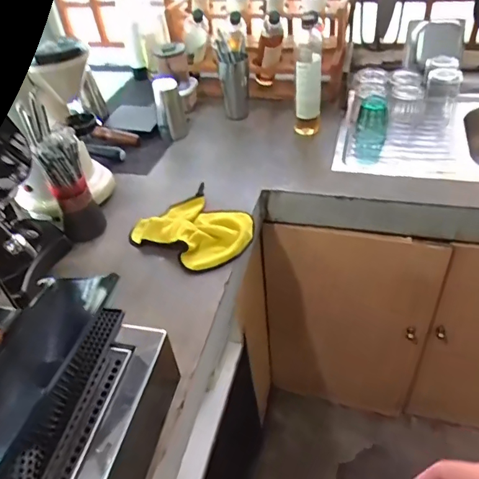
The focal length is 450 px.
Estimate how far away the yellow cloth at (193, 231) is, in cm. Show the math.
Endpoints: (129, 239), (253, 221)
Real span ≈ 24.9 cm
Span in pixels = √((253 - 129)² + (239 - 221)²) = 125 px
Depth = focal length · real span / span in pixels = 450 · 24.9 / 125 = 89.6 cm
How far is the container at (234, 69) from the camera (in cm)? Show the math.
Endpoints: (220, 31), (232, 120)
Real span ≈ 24.4 cm
Span in pixels = √((232 - 220)² + (120 - 31)²) = 90 px
Depth = focal length · real span / span in pixels = 450 · 24.4 / 90 = 122.0 cm
